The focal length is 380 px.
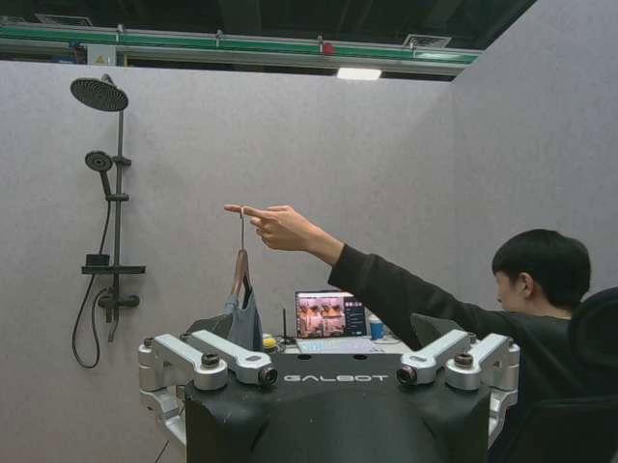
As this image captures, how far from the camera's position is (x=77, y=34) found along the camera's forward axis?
3.69 meters

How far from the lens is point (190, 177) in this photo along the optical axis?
2.00 meters

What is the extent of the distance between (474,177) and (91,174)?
1985 millimetres

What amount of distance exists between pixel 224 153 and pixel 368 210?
84.1 centimetres

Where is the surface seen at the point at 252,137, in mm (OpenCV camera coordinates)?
(-285, -527, 2051)

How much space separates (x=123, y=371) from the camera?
1914 millimetres

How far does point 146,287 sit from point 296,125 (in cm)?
117.7

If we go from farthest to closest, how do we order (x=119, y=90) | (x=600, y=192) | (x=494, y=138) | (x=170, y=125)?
(x=170, y=125), (x=494, y=138), (x=119, y=90), (x=600, y=192)

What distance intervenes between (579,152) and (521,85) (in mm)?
458

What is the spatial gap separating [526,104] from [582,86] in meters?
0.28

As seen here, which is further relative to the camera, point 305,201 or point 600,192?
point 305,201

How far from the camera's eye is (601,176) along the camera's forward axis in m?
1.22

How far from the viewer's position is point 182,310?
1.96 meters

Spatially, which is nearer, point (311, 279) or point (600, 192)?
point (600, 192)

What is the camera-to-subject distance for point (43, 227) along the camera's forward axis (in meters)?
1.91

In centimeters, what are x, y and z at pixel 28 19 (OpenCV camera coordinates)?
(-294.8, -229.4, 400.4)

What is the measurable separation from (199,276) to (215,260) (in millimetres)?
116

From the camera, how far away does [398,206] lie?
6.944 ft

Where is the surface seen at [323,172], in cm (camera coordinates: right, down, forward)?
(10.4, -34.3, 208.2)

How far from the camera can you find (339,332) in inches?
72.23

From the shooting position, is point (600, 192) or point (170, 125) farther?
point (170, 125)

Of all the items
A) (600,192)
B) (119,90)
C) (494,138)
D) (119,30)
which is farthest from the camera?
(119,30)

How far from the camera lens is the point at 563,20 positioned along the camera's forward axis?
137.5 cm
